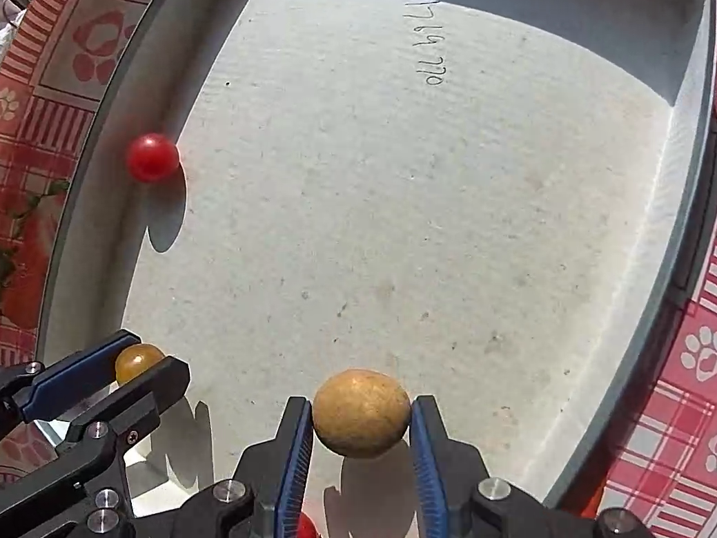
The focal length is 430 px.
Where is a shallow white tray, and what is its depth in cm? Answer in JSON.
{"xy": [474, 233], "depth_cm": 12.9}
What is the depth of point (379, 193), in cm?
13.8
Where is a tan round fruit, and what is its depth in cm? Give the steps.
Location: (359, 410)
Opposite edges: (312, 413), (409, 413)
Apparent size = 409 − 312 = 97 px
Real size ≈ 2.8 cm
Depth = focal length × real size ÷ apparent size = 430 × 2.8 ÷ 97 = 12.4 cm
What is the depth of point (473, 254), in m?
0.130
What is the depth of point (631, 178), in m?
0.113
